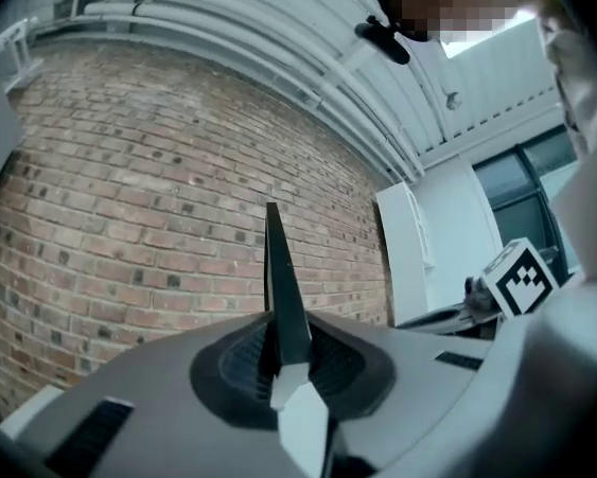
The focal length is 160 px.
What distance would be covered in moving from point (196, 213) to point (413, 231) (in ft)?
4.23

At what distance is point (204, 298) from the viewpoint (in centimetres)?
42.2

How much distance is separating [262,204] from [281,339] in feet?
1.99

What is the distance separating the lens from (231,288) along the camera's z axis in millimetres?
482

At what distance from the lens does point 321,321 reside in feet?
0.31

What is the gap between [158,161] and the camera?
0.40 m

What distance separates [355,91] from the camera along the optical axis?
3.091 feet

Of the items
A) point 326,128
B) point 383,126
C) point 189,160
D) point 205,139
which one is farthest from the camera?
point 383,126

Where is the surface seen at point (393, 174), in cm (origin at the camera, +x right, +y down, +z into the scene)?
(142.3, -93.5, 208.9)

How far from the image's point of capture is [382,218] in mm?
1238

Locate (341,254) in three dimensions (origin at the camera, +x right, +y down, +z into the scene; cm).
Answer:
(24.4, 9.0, 88.4)

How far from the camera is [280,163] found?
76.0cm

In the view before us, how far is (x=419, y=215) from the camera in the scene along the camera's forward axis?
1197 millimetres

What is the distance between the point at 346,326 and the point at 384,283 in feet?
4.15

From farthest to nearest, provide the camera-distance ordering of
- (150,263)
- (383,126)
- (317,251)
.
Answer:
(383,126), (317,251), (150,263)

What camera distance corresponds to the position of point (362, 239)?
1071 mm

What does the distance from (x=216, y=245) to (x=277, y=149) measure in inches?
23.58

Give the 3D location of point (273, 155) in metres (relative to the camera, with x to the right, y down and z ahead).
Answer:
(-0.125, -0.429, 0.745)

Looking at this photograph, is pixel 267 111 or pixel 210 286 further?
pixel 267 111

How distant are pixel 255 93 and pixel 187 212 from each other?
948 mm

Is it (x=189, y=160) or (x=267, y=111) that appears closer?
(x=189, y=160)

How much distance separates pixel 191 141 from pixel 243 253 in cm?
50.1

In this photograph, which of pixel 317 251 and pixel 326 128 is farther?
pixel 326 128
